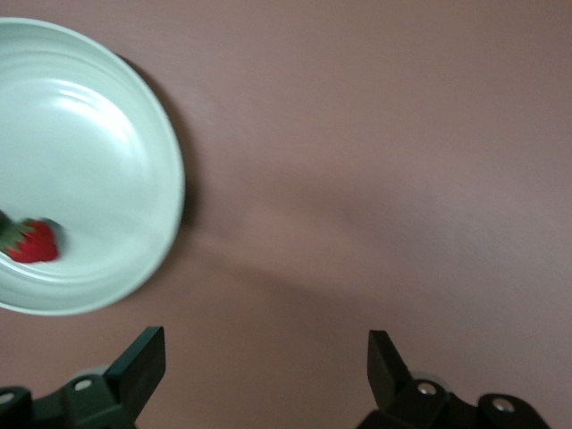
(1) Hey, is the red strawberry at <29, 240> off to the left of your fingertips? True or false?
Solution: True.
(2) Down or up in the picture: which way must the pale mint-green glossy plate at <90, 155> go to end up at the red strawberry at <29, 240>?
Solution: Down.
(3) Hey, the gripper's getting a bit close to the pale mint-green glossy plate at <90, 155> — which way should it scoot sideways to line up?
Solution: Left.
(4) If the gripper were moved 2 inches forward, would its fingertips pass beyond the red strawberry at <29, 240>? True or false?
Solution: False.
